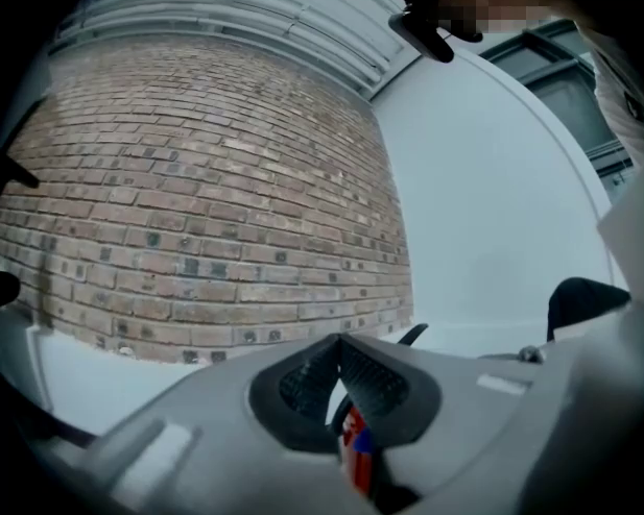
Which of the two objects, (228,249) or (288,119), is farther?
(288,119)

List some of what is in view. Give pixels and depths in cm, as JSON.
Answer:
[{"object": "brick wall", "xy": [200, 200], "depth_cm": 38.9}]

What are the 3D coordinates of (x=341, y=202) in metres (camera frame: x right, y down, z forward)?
(0.087, -0.246, 0.678)

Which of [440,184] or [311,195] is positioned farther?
[440,184]

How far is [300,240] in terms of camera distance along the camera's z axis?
1.761 ft

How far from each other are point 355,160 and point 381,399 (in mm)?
1006

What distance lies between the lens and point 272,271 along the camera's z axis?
46.7cm

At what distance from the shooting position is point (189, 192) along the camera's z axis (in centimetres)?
37.3

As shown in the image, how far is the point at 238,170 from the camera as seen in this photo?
1.521 feet

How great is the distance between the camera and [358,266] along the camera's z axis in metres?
0.652

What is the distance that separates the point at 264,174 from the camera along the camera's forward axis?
512mm

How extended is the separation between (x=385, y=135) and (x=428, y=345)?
164.0cm

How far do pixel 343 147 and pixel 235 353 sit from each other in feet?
3.453

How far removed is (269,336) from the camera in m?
0.420

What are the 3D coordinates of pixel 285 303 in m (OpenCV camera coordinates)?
(-0.112, 0.142, 0.465)

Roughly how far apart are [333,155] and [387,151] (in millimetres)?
704

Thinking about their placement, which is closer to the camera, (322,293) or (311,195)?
(322,293)

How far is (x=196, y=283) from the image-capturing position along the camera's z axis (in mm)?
352
